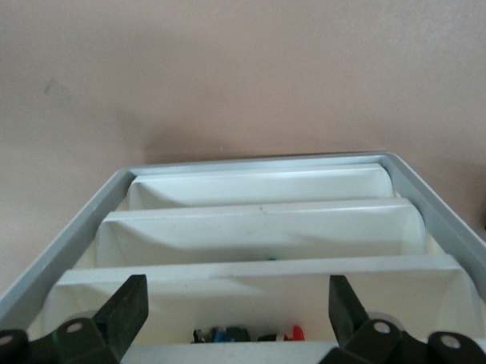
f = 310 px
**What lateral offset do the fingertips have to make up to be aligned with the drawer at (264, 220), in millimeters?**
I'd say 15 mm to the right.

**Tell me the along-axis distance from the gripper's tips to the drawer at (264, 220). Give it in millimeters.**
87 mm from the fingertips.

